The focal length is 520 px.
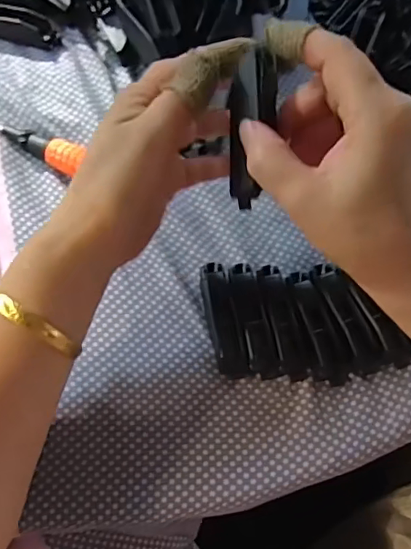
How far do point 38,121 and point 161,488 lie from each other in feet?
0.909

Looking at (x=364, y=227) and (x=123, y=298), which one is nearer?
(x=364, y=227)

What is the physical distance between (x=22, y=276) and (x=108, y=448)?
115mm

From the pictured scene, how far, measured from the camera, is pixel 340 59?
233 mm

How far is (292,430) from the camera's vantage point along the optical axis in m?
0.306

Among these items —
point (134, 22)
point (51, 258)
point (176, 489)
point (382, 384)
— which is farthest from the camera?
point (134, 22)

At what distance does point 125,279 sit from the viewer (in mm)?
355

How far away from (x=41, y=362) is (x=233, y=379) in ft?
0.388

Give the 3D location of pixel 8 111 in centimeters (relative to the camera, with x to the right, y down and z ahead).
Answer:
(-14.5, -11.7, 41.2)

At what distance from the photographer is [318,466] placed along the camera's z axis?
11.72 inches

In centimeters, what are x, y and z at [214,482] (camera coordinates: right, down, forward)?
(0.5, 12.2, 29.3)

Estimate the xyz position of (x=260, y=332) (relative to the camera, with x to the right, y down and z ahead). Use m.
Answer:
(0.034, 0.037, 0.320)

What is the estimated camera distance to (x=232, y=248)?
0.364 m

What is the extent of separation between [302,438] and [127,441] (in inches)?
4.13

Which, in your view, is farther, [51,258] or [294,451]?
[294,451]

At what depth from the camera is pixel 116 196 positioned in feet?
0.812

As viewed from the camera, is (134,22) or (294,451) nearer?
(294,451)

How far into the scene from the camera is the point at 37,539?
331 mm

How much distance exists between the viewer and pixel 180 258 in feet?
1.174

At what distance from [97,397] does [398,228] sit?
199 mm

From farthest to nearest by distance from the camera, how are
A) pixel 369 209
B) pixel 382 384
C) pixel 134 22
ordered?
pixel 134 22
pixel 382 384
pixel 369 209

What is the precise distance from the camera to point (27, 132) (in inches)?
15.58

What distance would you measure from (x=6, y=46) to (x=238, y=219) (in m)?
0.241
